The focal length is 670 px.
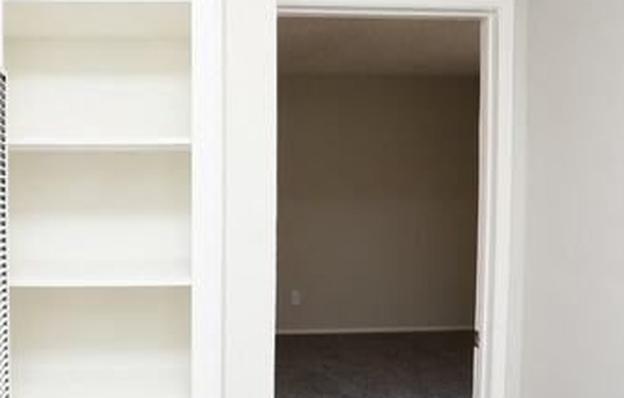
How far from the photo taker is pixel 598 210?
2.11 metres

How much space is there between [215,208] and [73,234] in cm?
51

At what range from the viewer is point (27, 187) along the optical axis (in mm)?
1820

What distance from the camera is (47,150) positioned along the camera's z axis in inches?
67.2

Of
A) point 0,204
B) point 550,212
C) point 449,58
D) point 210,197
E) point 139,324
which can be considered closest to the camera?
point 0,204

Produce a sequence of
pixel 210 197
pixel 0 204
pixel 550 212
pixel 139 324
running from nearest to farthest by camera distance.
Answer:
pixel 0 204, pixel 210 197, pixel 139 324, pixel 550 212

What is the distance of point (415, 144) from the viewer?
7.02 metres

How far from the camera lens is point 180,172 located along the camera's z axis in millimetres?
1943

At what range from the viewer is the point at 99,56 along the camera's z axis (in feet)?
6.17

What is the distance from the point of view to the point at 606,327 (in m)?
2.08

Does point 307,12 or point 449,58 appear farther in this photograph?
point 449,58

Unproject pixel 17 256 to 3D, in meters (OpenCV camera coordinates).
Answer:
(-0.84, 0.17, 1.80)

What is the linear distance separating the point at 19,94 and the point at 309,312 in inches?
205

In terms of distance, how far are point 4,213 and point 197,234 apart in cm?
48

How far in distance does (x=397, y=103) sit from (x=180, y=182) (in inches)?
208

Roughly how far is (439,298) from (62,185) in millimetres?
5815

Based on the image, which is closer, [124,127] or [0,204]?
[0,204]

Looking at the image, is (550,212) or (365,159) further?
(365,159)

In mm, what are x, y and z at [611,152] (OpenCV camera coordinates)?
(832, -130, 2061)

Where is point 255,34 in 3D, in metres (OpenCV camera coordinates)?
(-0.15, -0.42, 1.70)

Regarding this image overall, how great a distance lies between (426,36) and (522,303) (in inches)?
113

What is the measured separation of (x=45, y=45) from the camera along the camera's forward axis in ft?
6.05

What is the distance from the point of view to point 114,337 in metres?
1.90
